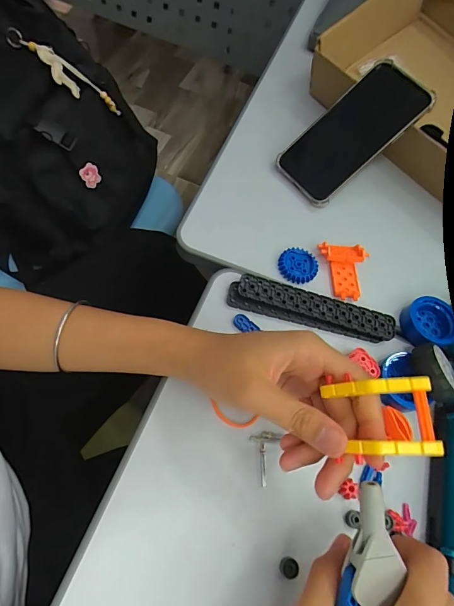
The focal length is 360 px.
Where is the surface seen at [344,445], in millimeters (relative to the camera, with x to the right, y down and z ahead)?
(64, 78, 199)

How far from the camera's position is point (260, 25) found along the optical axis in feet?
3.65

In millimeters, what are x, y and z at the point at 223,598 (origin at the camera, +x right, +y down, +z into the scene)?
(-2, 197, 243)

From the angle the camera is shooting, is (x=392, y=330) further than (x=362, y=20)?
No

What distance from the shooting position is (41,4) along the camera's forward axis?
0.54 metres

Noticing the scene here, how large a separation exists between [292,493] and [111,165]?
517 mm

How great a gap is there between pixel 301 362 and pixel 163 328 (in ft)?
0.35

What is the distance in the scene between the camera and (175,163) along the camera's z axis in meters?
1.27

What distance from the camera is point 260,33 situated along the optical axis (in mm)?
1136

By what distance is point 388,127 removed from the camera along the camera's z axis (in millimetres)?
394

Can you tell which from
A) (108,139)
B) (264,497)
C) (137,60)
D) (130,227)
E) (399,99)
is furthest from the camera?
(137,60)

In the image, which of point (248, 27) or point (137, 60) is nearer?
point (248, 27)

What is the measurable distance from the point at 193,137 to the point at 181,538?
4.433ft

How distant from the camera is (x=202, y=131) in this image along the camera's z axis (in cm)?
136.2

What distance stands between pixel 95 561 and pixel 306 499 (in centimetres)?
15.4

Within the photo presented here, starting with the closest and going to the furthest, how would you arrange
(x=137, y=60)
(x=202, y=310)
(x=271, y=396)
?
(x=271, y=396) → (x=202, y=310) → (x=137, y=60)

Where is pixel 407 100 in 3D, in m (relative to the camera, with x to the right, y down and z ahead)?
(0.198, -0.222, 0.399)

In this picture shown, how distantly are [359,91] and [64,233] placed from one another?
17.52 inches

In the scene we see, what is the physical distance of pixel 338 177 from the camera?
15.75 inches

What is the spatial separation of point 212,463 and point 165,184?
626 millimetres

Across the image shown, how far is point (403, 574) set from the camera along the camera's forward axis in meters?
0.19

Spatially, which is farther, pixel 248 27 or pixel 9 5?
pixel 248 27

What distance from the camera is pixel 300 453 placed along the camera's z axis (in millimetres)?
229
